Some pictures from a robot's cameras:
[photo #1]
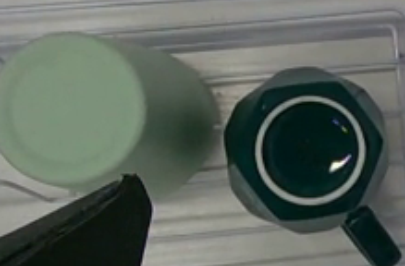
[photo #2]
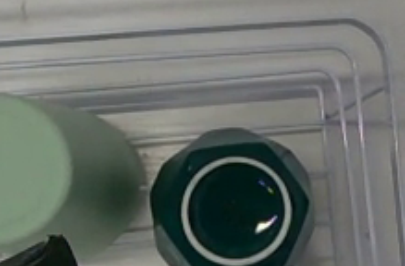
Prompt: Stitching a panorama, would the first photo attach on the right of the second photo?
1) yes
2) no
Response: 2

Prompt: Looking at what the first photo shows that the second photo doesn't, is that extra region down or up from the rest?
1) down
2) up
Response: 1

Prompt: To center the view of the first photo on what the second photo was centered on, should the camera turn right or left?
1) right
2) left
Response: 1

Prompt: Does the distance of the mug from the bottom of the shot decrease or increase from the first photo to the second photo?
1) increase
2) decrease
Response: 2

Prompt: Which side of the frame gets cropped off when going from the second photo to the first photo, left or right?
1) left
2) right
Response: 2

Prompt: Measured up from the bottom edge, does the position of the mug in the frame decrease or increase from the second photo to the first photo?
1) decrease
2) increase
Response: 2

